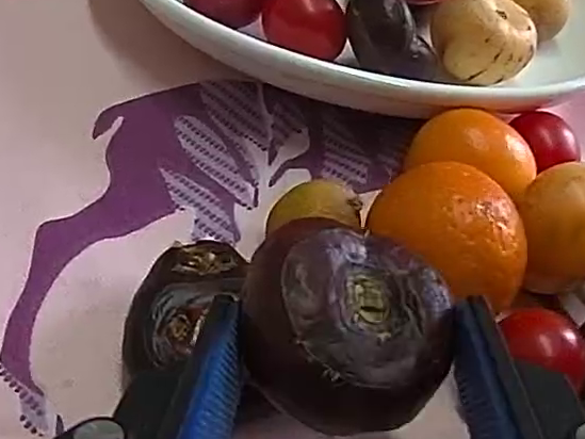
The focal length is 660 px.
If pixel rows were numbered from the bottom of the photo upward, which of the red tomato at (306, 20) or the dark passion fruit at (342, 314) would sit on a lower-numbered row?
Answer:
the dark passion fruit
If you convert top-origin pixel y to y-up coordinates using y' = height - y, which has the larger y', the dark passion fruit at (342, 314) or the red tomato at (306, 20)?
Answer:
the red tomato
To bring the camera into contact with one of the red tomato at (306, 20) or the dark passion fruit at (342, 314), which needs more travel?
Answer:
the red tomato
